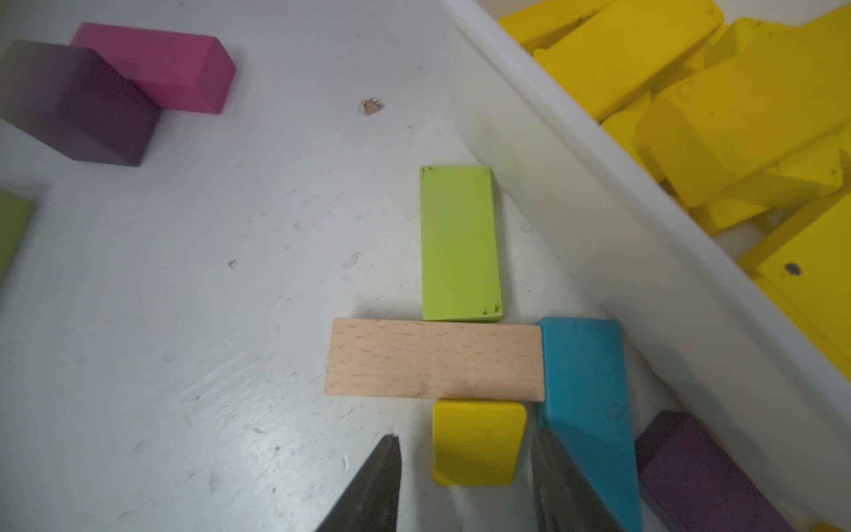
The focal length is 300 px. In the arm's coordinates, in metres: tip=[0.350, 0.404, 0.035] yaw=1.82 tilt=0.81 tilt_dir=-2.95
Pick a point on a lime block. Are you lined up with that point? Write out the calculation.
Lime block: at (460, 244)
Spot straight below the gripper: (460, 448)
Error right in the picture ≈ 0.001 m
Error up in the picture ≈ 0.064 m
Picture right, in the arm's axes = (cos(yaw), sin(yaw)) = (cos(1.82), sin(1.82)) = (-0.247, 0.969)
Picture up, in the arm's axes = (-sin(yaw), cos(yaw)) = (-0.969, -0.247)
Move = error right × picture right + error up × picture up = 0.001 × (-0.247, 0.969) + 0.064 × (-0.969, -0.247) = (-0.062, -0.015) m
Goal = tip + move = (0.350, 0.404) + (-0.062, -0.015) = (0.288, 0.389) m
Length of the move = √((-0.062)² + (-0.015)²) = 0.064 m
Lined up (within 0.02 m)? 0.064 ≥ 0.02, so no
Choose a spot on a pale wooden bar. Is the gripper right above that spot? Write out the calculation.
Pale wooden bar: at (432, 359)
Spot straight below the gripper: (460, 448)
Error right in the picture ≈ -0.009 m
Error up in the picture ≈ 0.025 m
Picture right, in the arm's axes = (cos(yaw), sin(yaw)) = (cos(1.82), sin(1.82)) = (-0.247, 0.969)
Picture up, in the arm's axes = (-sin(yaw), cos(yaw)) = (-0.969, -0.247)
Move = error right × picture right + error up × picture up = -0.009 × (-0.247, 0.969) + 0.025 × (-0.969, -0.247) = (-0.022, -0.015) m
Goal = tip + move = (0.350, 0.404) + (-0.022, -0.015) = (0.328, 0.389) m
Length of the move = √((-0.022)² + (-0.015)²) = 0.027 m
Lined up (within 0.02 m)? 0.027 ≥ 0.02, so no
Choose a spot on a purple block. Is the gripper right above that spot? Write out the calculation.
Purple block: at (699, 475)
Spot straight below the gripper: (460, 448)
Error right in the picture ≈ 0.073 m
Error up in the picture ≈ -0.006 m
Picture right, in the arm's axes = (cos(yaw), sin(yaw)) = (cos(1.82), sin(1.82)) = (-0.247, 0.969)
Picture up, in the arm's axes = (-sin(yaw), cos(yaw)) = (-0.969, -0.247)
Move = error right × picture right + error up × picture up = 0.073 × (-0.247, 0.969) + (-0.006) × (-0.969, -0.247) = (-0.012, 0.072) m
Goal = tip + move = (0.350, 0.404) + (-0.012, 0.072) = (0.338, 0.476) m
Length of the move = √((-0.012)² + 0.072²) = 0.073 m
Lined up (within 0.02 m)? 0.073 ≥ 0.02, so no
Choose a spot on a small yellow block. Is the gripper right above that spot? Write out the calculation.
Small yellow block: at (479, 444)
Spot straight below the gripper: (460, 448)
Error right in the picture ≈ 0.007 m
Error up in the picture ≈ 0.001 m
Picture right, in the arm's axes = (cos(yaw), sin(yaw)) = (cos(1.82), sin(1.82)) = (-0.247, 0.969)
Picture up, in the arm's axes = (-sin(yaw), cos(yaw)) = (-0.969, -0.247)
Move = error right × picture right + error up × picture up = 0.007 × (-0.247, 0.969) + 0.001 × (-0.969, -0.247) = (-0.003, 0.007) m
Goal = tip + move = (0.350, 0.404) + (-0.003, 0.007) = (0.347, 0.411) m
Length of the move = √((-0.003)² + 0.007²) = 0.008 m
Lined up (within 0.02 m)? 0.008 < 0.02, so yes
